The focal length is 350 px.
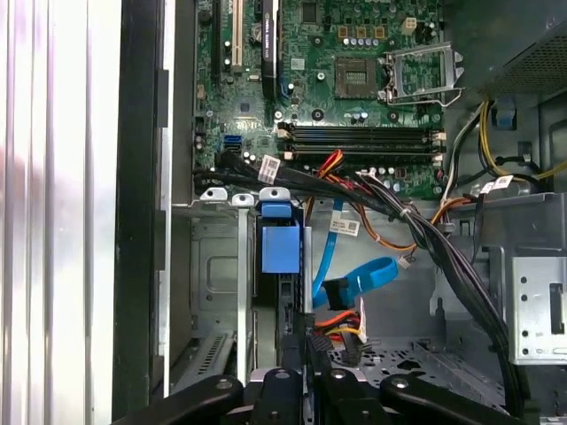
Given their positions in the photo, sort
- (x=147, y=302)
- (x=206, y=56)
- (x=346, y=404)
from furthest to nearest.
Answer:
(x=206, y=56) → (x=147, y=302) → (x=346, y=404)

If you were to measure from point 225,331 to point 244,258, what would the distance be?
0.172 meters

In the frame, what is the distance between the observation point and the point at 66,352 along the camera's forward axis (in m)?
0.350

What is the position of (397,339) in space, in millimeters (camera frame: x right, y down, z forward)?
(118, 126, 357)

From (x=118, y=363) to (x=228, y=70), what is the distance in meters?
0.278

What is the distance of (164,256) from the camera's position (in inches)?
7.40

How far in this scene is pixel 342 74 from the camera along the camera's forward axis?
350mm

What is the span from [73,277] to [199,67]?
0.247 metres

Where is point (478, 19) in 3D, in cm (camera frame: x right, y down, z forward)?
(17.3, -17.2, 30.4)

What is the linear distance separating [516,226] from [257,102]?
0.247 m

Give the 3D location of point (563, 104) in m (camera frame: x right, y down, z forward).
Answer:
(0.276, -0.110, 0.340)

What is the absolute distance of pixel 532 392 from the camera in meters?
0.225

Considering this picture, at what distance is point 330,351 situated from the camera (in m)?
0.142

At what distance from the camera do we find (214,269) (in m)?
0.353

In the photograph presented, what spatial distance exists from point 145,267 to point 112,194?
21.0cm

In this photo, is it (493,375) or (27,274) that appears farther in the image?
(27,274)

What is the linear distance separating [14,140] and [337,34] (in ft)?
1.137

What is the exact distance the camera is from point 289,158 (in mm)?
324

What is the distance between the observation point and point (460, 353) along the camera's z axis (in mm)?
321

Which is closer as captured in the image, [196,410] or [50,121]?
[196,410]

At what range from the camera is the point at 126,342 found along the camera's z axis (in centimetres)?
17.8

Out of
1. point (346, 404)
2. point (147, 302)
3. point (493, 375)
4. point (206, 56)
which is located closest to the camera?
point (346, 404)
